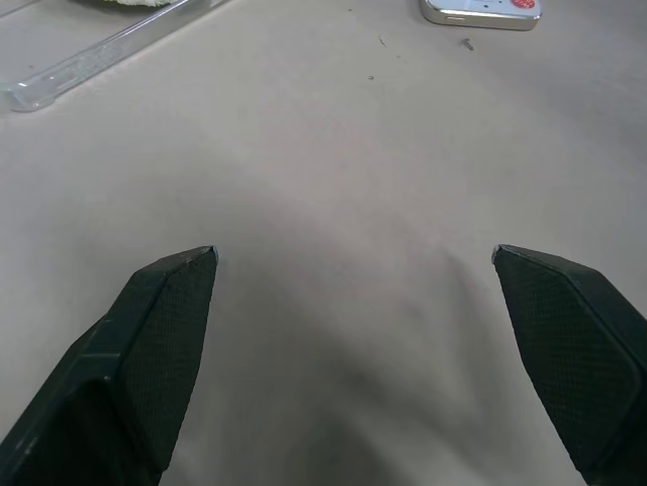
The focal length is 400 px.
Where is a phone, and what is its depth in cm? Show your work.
Location: (492, 17)
Edge pixels: (424, 15), (541, 15)
Size in the image = 541 - 424 = 117 px
Real size: about 5.7 cm
Distance = focal length * real size / size in the image = 400 * 5.7 / 117 = 19.5 cm
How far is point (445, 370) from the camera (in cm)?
10.3
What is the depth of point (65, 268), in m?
0.110
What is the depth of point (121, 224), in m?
0.119
